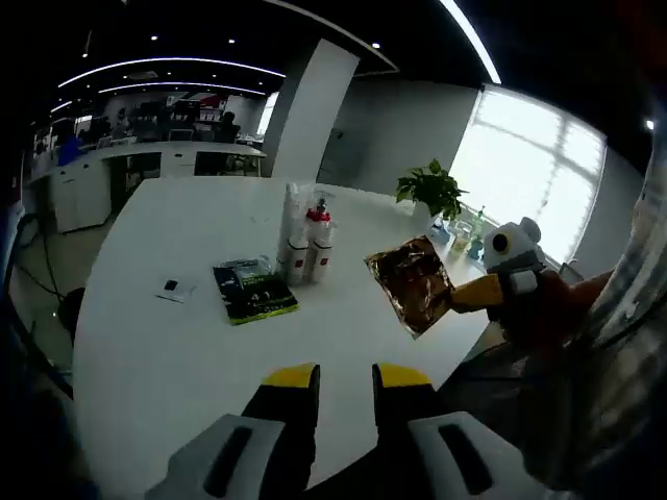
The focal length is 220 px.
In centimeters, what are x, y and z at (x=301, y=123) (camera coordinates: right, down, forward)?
(-52.2, -173.9, 231.2)

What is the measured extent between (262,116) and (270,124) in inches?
125.95

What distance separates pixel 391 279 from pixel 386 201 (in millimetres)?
1365

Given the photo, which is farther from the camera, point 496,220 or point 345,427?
point 496,220

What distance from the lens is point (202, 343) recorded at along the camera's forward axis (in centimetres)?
23.5

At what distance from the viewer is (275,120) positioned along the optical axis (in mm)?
2351

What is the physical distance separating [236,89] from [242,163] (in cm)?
260.3

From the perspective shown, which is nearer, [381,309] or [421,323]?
[421,323]

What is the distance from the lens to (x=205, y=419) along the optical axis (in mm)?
155

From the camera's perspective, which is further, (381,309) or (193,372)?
(381,309)

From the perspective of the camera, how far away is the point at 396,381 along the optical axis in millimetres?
86

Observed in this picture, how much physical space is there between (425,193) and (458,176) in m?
1.60

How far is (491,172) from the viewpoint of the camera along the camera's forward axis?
1.89 meters

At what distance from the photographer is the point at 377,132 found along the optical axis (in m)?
2.79

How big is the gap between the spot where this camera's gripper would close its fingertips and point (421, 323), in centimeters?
5.9

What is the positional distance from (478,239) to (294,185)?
3.034 ft

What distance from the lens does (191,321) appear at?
0.834 feet

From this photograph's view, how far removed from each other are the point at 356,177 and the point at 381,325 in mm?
3139

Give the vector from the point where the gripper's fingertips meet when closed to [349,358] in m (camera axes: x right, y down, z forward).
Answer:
(0.011, 0.086, 0.167)

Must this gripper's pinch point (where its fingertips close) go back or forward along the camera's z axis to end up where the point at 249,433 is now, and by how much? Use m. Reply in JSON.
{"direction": "back", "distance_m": 0.074}

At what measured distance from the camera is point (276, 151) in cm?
238.2

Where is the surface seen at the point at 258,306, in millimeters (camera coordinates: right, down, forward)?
(-132, 69, 322)

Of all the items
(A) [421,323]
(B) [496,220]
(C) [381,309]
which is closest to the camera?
(A) [421,323]

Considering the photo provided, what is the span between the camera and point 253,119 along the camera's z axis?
178.98 inches

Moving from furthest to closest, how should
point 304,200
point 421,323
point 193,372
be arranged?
point 304,200, point 193,372, point 421,323

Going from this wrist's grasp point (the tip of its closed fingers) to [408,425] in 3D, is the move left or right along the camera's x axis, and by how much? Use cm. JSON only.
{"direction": "right", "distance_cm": 2.4}

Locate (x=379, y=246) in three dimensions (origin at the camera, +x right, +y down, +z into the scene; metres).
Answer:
(0.114, -0.052, 0.685)
